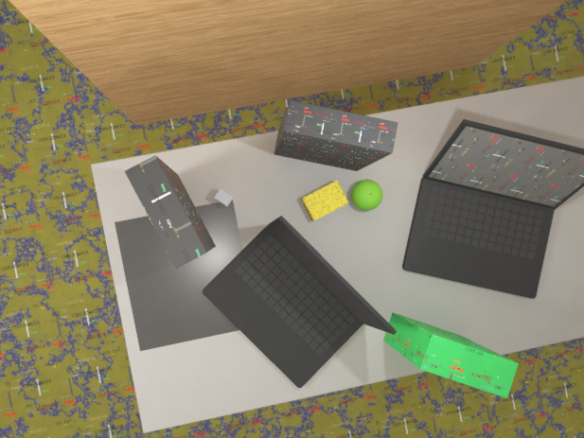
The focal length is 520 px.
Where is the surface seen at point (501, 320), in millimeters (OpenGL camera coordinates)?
(472, -229, -1177)

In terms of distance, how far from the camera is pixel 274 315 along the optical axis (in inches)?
43.90

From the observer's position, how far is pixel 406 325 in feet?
3.423

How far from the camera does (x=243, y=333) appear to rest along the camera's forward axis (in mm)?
1109

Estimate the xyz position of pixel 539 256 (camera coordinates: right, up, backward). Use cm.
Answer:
(55.7, -8.6, -117.6)

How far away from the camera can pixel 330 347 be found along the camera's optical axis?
112.6 centimetres

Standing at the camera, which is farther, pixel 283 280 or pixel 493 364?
pixel 283 280

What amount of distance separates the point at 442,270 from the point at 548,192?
0.280 meters

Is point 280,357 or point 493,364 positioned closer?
point 493,364

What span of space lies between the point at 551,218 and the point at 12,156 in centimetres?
169.3

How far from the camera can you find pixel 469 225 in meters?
1.161

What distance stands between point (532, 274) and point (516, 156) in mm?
293

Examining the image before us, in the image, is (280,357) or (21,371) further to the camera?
(21,371)

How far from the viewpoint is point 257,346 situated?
111.0 centimetres

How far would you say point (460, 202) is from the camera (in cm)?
116.0

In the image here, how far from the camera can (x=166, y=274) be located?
1106mm

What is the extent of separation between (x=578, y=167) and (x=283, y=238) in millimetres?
610
